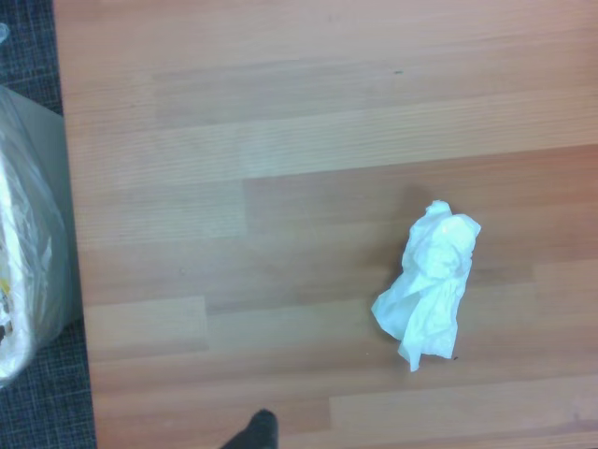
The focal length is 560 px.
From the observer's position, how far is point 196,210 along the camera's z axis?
40.8cm

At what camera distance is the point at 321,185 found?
414mm

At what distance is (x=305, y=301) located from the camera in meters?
0.415

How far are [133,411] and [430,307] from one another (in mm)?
230

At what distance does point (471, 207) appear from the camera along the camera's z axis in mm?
414

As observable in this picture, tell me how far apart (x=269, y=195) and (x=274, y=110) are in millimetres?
61

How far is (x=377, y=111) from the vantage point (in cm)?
40.7

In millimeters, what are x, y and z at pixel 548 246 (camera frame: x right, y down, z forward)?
(177, 14, 414)

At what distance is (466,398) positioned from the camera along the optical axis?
0.417 meters

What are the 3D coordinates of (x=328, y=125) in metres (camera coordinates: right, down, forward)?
(0.016, -0.074, 0.408)

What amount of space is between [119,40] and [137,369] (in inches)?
9.34

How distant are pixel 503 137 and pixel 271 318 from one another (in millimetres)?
215

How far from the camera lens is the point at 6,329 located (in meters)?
0.513

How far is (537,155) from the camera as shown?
1.346 feet

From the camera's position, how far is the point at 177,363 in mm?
415

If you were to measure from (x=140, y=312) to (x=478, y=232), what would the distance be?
10.08 inches

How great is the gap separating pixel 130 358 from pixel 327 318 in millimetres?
148

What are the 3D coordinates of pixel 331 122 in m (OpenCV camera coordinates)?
(0.018, -0.077, 0.408)
